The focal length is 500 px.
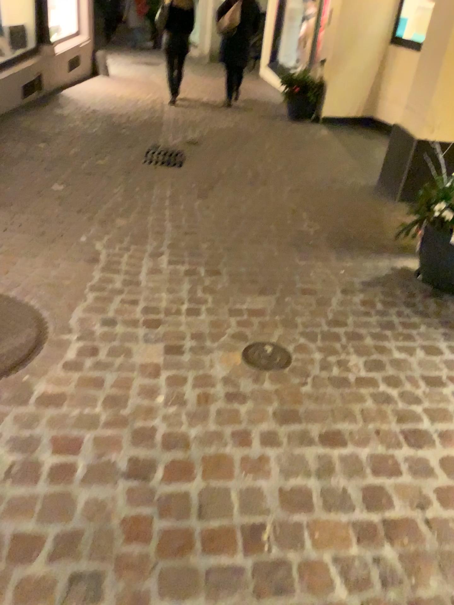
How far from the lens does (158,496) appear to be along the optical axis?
141cm

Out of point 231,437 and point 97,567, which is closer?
point 97,567

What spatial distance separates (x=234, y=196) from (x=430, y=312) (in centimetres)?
186

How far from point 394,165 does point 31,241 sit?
2777mm

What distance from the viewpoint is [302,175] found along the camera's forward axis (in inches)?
177

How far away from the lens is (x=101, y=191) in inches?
144

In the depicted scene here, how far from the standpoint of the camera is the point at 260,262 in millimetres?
2816

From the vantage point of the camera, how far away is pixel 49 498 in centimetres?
137

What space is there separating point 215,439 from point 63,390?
22.5 inches

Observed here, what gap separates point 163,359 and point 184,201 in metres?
1.91

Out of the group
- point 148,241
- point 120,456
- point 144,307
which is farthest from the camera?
point 148,241

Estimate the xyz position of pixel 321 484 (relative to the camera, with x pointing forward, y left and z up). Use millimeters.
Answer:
(1486, -284, -561)

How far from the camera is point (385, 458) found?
5.22ft

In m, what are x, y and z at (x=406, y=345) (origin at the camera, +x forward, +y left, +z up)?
(2.18, -0.79, -0.21)

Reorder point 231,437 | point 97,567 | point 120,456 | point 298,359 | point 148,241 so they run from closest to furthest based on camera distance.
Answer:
point 97,567 → point 120,456 → point 231,437 → point 298,359 → point 148,241

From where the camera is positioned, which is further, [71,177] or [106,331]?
[71,177]

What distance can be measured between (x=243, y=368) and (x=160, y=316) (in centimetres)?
50

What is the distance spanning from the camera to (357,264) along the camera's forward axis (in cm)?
289

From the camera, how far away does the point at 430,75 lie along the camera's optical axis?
372cm

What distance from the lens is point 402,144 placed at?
3.86 metres

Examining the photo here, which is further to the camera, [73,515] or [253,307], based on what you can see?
[253,307]

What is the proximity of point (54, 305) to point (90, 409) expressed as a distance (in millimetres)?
719

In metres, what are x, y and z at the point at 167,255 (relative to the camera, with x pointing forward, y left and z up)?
(2.81, 0.33, 0.23)
